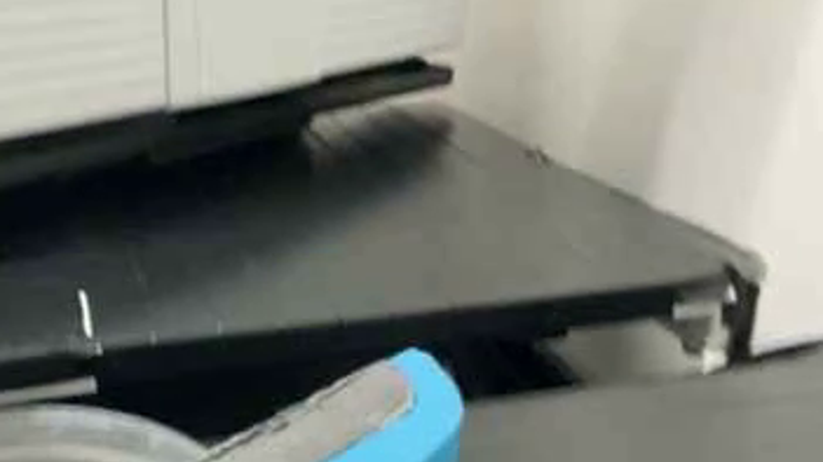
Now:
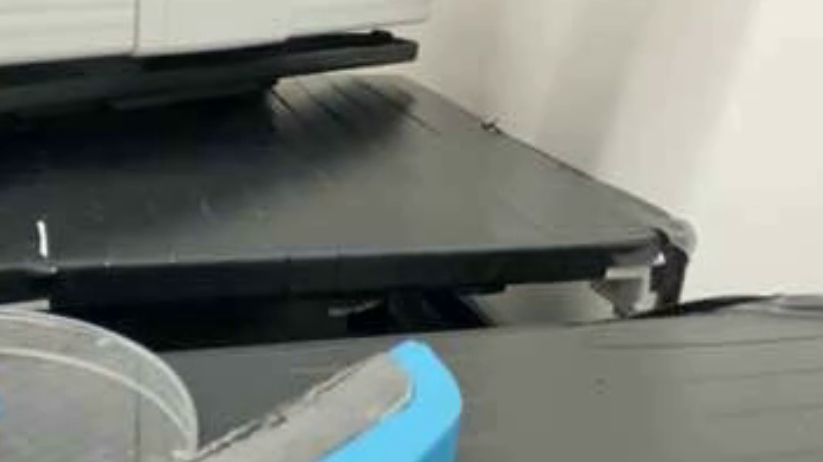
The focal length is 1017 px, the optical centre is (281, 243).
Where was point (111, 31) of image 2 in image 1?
[143, 87]
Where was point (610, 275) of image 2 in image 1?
[678, 314]
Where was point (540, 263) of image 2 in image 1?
[603, 307]
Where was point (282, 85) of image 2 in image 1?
[318, 122]
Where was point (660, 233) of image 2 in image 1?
[726, 265]
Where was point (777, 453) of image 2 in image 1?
out of view
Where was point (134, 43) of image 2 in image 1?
[168, 98]
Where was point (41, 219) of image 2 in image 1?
[82, 292]
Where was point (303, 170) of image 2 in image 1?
[347, 216]
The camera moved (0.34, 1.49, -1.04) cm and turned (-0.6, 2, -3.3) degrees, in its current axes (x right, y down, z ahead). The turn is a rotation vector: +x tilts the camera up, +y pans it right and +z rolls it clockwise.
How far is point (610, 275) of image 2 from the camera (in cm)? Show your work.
In image 1: (678, 314)
Lens distortion: small
With the camera's turn undone = (678, 314) rotated by (0.6, -2, 3.3) degrees = (633, 324)
Parallax in y = 324 - 275 = 49 px
Pixels from centre = 324 - 243 = 81 px
Depth = (focal length * move down - pixels from centre * move ahead) / parallax = (1017 * 1.49 - 81 * (-1.04)) / 49 = (1515.33 - (-84.24)) / 49 = 1599.57 / 49 = 32.6 cm
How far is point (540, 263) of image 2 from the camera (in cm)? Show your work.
In image 1: (603, 307)
Lens distortion: small
With the camera's turn undone = (603, 307) rotated by (0.6, -2, 3.3) degrees = (560, 313)
Parallax in y = 313 - 263 = 50 px
Pixels from centre = 313 - 243 = 70 px
Depth = (focal length * move down - pixels from centre * move ahead) / parallax = (1017 * 1.49 - 70 * (-1.04)) / 50 = (1515.33 - (-72.8)) / 50 = 1588.13 / 50 = 31.8 cm
